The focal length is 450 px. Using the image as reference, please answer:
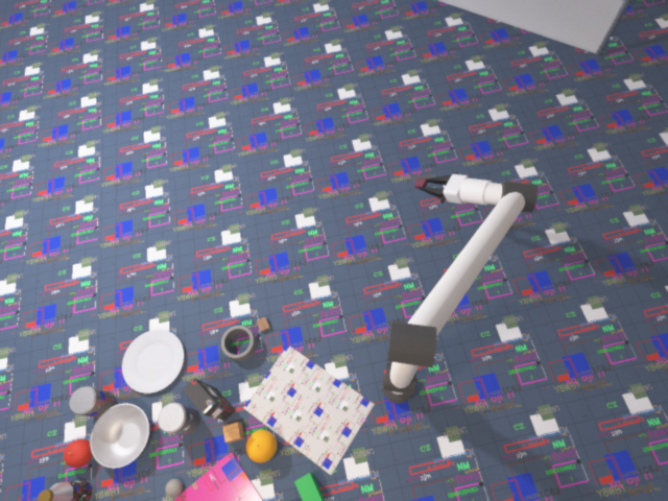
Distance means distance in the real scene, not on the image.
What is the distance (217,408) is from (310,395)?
10.17 inches

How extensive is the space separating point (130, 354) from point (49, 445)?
0.314m

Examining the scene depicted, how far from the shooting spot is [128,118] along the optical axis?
1.747 m

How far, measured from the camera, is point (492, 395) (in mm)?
1213

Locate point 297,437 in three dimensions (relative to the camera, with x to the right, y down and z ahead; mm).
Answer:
(-97, 504, 1208)

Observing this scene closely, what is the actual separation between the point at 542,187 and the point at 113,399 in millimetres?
1462

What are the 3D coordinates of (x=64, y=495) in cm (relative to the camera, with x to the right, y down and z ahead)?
(-64.9, 58.9, 108.1)

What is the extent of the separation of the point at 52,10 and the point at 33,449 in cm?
190.2

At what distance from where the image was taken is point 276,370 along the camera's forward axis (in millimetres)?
1289

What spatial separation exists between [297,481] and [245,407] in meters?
0.247

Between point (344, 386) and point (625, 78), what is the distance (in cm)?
148.2

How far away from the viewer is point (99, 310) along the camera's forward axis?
1.414m

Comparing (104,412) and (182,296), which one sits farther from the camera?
(182,296)

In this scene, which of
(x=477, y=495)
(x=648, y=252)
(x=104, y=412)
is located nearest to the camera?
(x=477, y=495)

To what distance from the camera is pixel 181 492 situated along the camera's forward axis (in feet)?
3.803

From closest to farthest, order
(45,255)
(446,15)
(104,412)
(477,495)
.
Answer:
(477,495) → (104,412) → (45,255) → (446,15)

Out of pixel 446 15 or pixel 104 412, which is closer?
pixel 104 412

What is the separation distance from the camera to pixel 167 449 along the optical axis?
122.3cm

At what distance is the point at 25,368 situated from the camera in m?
1.353

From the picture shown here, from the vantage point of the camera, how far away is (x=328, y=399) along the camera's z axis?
1.243 meters

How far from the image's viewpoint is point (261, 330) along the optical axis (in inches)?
52.24

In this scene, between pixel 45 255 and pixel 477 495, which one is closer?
pixel 477 495

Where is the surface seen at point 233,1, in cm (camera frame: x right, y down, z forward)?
(-44.6, -110.2, 198.9)
